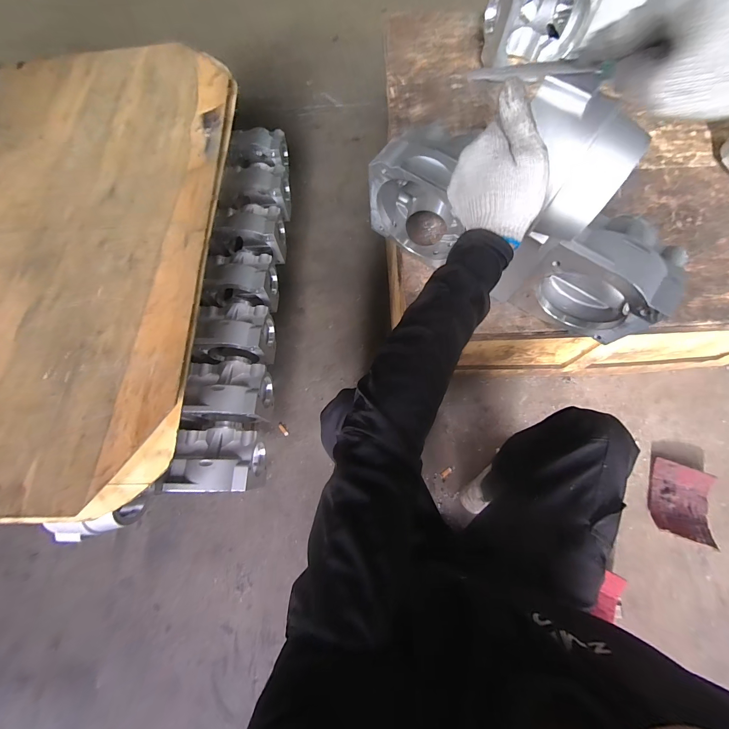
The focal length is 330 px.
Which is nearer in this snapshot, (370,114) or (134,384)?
(134,384)

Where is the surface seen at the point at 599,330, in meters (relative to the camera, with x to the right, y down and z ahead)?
(0.366, -0.053, 0.507)

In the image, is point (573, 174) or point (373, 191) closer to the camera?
point (573, 174)

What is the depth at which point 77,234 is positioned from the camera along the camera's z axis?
638mm

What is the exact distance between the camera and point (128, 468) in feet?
1.710

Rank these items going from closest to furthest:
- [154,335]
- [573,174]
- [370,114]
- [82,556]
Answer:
[573,174] → [154,335] → [82,556] → [370,114]

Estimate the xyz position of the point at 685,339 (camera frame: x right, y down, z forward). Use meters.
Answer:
(0.915, -0.070, 0.928)

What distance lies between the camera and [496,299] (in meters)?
0.589

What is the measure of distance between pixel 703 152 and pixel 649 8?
0.763m

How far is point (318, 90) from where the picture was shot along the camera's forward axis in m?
1.512

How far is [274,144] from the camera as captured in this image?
3.220 feet

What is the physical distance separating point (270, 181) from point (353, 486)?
3.113ft

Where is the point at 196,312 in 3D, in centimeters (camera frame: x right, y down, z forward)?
(-30.8, -9.6, 59.8)

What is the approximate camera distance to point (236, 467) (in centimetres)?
69.7

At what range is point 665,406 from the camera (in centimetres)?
100.1

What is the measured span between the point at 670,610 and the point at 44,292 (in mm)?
1571

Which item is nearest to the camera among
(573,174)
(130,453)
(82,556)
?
(573,174)

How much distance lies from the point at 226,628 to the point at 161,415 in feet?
2.337

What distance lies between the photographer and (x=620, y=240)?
1.395ft

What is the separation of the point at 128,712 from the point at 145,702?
4.2 centimetres

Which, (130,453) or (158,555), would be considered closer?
(130,453)

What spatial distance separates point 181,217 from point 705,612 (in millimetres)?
1529

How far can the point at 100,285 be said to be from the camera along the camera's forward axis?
0.598m
